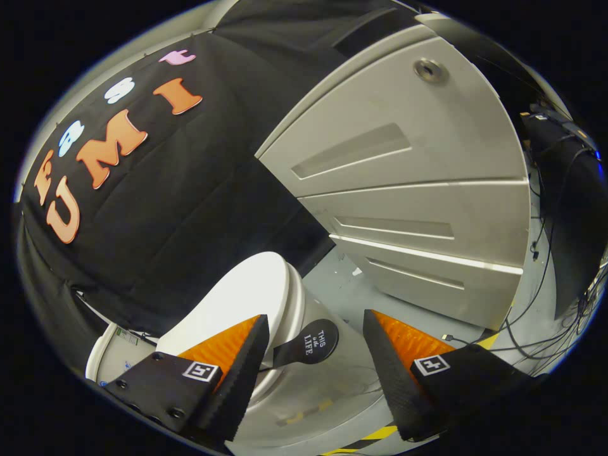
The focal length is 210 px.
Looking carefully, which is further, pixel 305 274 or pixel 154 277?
pixel 305 274

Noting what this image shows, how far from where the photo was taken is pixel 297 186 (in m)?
0.374

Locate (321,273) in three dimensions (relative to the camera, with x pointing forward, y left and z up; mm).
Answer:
(995, -85, -255)

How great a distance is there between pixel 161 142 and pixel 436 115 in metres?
1.044

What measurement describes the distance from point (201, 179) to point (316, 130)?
810mm

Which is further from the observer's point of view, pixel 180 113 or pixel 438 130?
pixel 180 113

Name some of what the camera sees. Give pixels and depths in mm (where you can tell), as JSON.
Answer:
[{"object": "grey cabinet", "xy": [410, 189], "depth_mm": 189}, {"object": "white toilet lid", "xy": [247, 294]}, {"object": "bowl", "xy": [314, 392]}, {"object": "tank", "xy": [111, 354]}]

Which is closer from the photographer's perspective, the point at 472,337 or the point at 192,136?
the point at 472,337

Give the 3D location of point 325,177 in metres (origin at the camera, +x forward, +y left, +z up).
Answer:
(0.286, -0.030, 0.083)

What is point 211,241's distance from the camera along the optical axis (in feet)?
3.058

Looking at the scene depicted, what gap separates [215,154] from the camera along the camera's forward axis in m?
0.847

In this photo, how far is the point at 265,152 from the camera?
13.59 inches

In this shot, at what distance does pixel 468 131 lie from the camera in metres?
0.093

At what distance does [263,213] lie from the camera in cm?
101.2

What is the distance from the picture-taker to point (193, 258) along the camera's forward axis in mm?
911

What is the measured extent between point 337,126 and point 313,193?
179 millimetres

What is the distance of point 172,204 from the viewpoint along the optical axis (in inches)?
31.98

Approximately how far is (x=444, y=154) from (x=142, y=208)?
1063 mm
